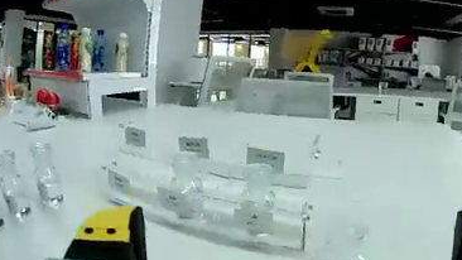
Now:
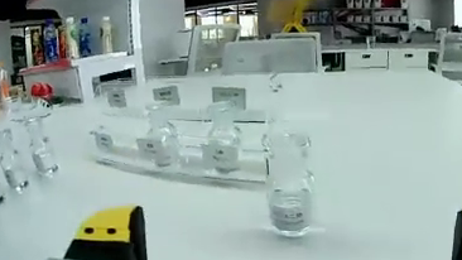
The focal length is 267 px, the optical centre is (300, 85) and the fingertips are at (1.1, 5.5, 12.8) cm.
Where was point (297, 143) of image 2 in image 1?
[356, 234]
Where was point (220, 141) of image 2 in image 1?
[253, 203]
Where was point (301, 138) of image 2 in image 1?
[360, 229]
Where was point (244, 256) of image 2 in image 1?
out of view
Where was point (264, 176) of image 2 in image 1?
[299, 241]
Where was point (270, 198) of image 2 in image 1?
out of view
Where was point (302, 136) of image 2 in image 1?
[362, 228]
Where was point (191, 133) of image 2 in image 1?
[220, 189]
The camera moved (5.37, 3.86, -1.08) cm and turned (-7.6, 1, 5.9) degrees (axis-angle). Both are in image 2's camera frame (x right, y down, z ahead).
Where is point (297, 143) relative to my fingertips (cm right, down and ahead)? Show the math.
In image 1: (356, 234)
Lens distortion: too large to triangulate
Depth by eye ~ 21.3 cm
Right of the camera = (x - centre x) * depth / focal length = (297 - 300) * 21.3 / 267 = -0.2 cm
Down from the camera = (y - centre y) * depth / focal length = (143 - 85) * 21.3 / 267 = 4.6 cm
From the fingertips = (right, down, depth) - fingertips = (-0.2, 4.6, 21.3) - (1.1, 5.5, 12.8) = (-1.3, -0.9, 8.5) cm
Is that point where the fingertips would close? no
